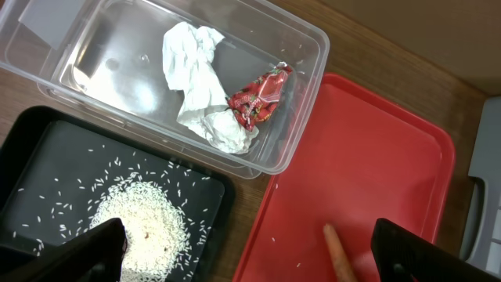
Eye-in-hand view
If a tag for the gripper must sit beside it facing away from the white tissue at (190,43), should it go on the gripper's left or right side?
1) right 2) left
1)

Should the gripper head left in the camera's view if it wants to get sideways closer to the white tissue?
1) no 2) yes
2)

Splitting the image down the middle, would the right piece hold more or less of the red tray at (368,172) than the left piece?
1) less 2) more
2)

